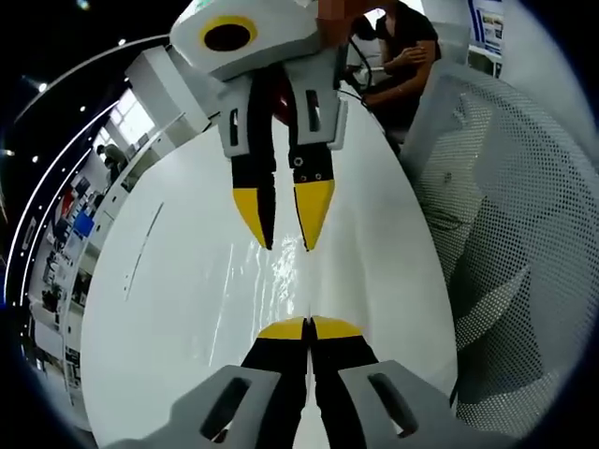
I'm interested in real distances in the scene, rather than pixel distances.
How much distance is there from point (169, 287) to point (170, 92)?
13.854 feet

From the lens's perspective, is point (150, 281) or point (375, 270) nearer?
point (375, 270)

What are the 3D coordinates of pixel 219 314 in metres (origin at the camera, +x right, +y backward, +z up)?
(-0.106, -0.211, -0.111)

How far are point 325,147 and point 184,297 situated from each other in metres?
0.280

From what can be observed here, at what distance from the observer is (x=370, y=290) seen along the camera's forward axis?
6.99 inches

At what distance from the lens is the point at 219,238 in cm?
28.8

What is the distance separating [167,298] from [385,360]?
1.054ft

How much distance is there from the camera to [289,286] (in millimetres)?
207

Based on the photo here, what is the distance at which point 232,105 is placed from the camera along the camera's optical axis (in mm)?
106

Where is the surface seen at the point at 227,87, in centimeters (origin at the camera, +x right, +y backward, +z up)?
(-5.1, -10.1, 9.2)

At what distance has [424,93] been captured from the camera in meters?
0.185

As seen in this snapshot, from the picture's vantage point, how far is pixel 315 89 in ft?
0.304

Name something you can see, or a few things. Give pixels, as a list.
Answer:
- poster (486, 23)

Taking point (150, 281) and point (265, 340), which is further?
point (150, 281)

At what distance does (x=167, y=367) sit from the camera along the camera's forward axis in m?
0.180

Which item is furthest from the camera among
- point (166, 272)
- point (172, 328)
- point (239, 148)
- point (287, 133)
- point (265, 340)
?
point (287, 133)

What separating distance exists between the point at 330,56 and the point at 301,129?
0.165ft

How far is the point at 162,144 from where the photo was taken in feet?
7.686
